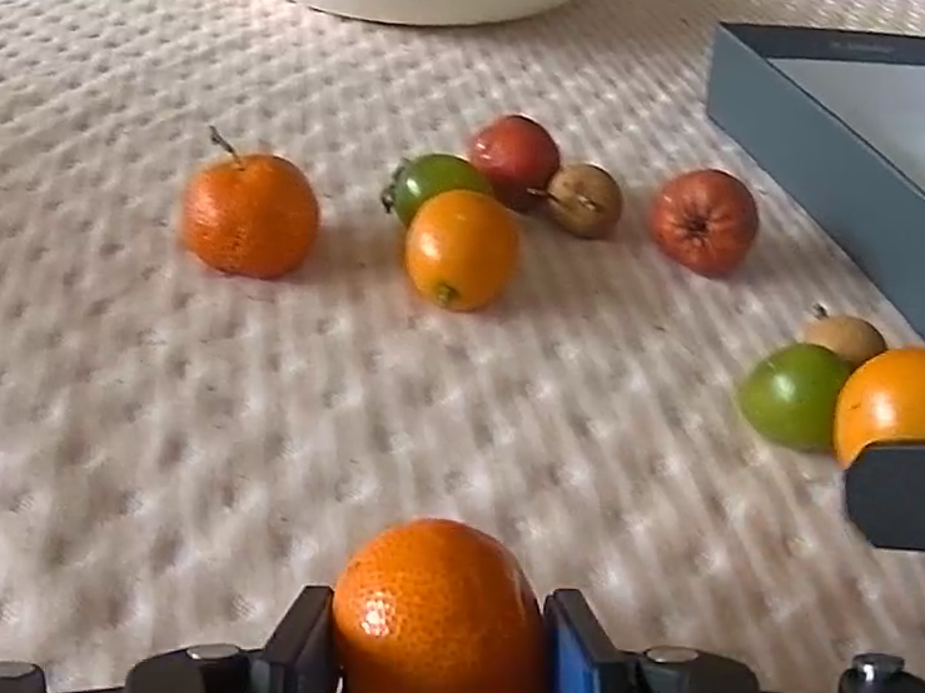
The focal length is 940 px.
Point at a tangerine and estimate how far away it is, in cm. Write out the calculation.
Pixel: (247, 209)
Edge pixels: (185, 188), (314, 240)
Apparent size = √((314 - 185)² + (240 - 188)²) = 139 px
True size ≈ 4.1 cm
Depth = focal length · true size / apparent size = 940 · 4.1 / 139 = 27.7 cm
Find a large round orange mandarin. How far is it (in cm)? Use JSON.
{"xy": [434, 611], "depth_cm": 13.3}
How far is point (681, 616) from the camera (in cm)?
18.9
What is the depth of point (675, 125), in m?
0.37
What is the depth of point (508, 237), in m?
0.26
